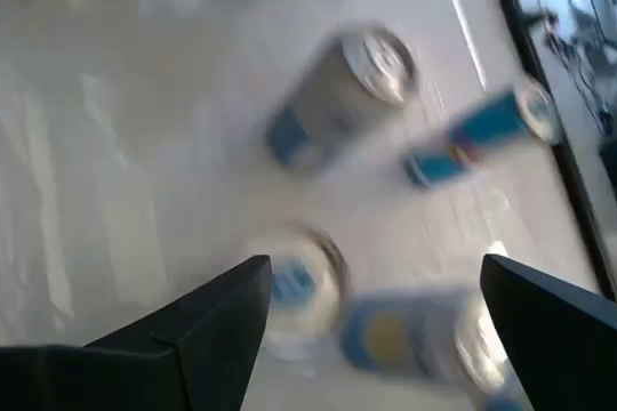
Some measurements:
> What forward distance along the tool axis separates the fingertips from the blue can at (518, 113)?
7.2 inches
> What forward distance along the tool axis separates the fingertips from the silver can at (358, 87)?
5.0 inches
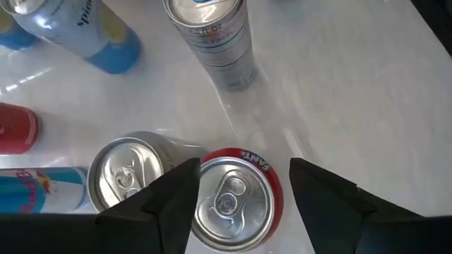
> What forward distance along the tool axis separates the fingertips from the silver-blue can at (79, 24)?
5.0 inches
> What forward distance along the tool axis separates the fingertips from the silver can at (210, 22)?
2.5 inches
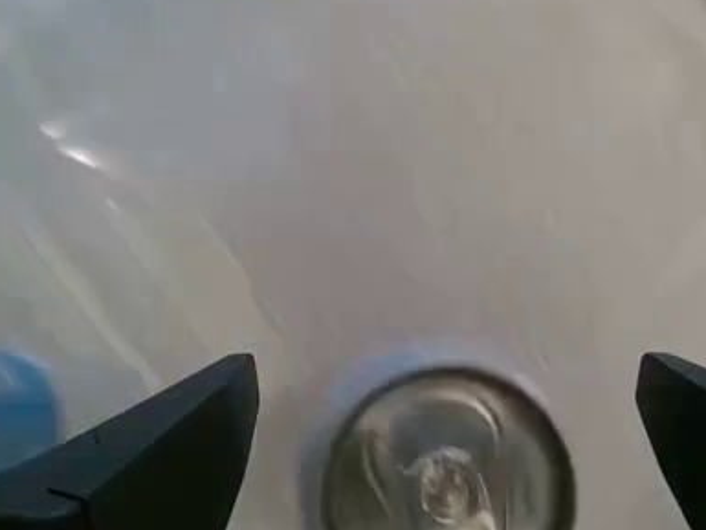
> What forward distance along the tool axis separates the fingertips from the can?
4.1 inches
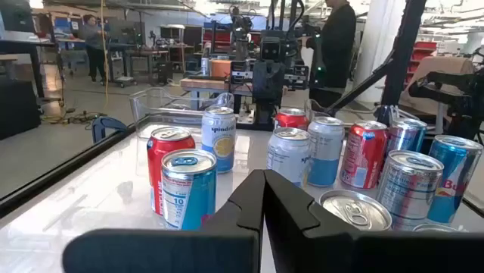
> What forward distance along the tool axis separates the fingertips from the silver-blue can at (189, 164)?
4.5 inches
